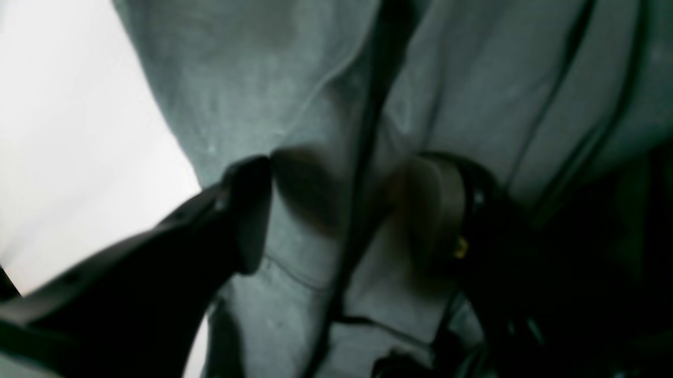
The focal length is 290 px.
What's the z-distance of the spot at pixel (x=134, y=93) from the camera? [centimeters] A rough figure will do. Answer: 20
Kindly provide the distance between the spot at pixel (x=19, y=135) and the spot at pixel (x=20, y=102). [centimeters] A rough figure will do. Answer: 5
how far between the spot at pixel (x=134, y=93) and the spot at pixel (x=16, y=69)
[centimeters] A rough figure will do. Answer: 18
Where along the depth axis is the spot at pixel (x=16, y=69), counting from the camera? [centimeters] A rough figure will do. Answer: 26
